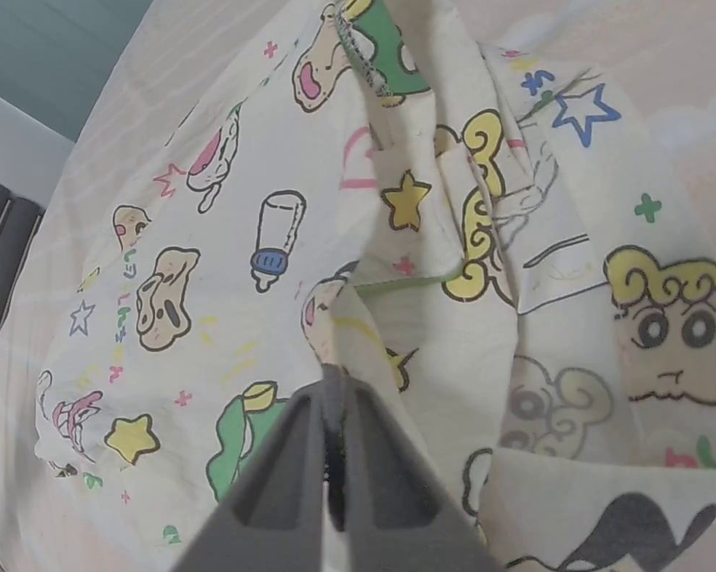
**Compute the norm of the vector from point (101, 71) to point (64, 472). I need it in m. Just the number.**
1.946

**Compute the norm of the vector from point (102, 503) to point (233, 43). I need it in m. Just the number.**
0.391

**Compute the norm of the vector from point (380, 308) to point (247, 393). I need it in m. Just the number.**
0.057

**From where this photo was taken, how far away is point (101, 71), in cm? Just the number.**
138.0

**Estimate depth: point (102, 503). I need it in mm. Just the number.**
188

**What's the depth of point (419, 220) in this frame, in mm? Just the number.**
113

